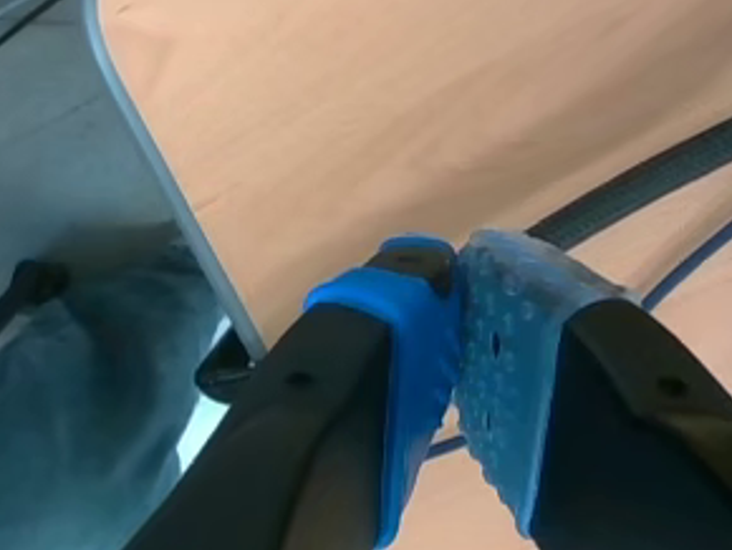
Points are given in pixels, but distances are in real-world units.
The Euclidean distance from pixel (71,230) to pixel (723,346) measures 32 in.
From pixel (518,160) to pixel (715,177) it is 3 in.
Given pixel (71,230) and pixel (723,346), the farther one from the lens is pixel (71,230).
